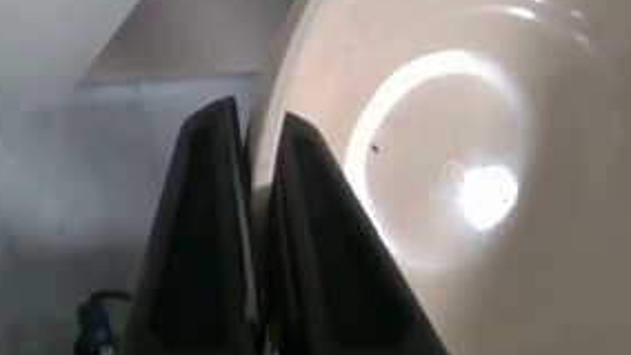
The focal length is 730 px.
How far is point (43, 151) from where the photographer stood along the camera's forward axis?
2.551 feet

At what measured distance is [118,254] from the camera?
0.805 m

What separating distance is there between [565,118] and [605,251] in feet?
0.107

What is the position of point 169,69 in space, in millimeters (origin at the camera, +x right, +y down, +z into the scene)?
(-147, -108, 712)

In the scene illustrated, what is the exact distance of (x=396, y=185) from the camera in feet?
0.569

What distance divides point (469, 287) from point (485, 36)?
59 mm

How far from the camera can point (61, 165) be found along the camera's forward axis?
0.786m

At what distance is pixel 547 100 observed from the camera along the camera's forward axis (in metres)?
0.180

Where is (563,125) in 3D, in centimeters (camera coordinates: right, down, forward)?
(5.7, -1.2, 18.2)

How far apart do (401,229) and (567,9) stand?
0.203ft

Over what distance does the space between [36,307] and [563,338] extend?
674 mm

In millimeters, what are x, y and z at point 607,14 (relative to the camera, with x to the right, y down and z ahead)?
(64, -37, 173)

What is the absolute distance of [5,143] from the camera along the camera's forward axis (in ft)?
2.479

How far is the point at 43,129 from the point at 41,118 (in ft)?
0.045

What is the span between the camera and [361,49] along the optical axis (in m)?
0.153

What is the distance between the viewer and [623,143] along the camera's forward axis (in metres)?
0.182

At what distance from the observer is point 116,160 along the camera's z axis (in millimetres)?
825
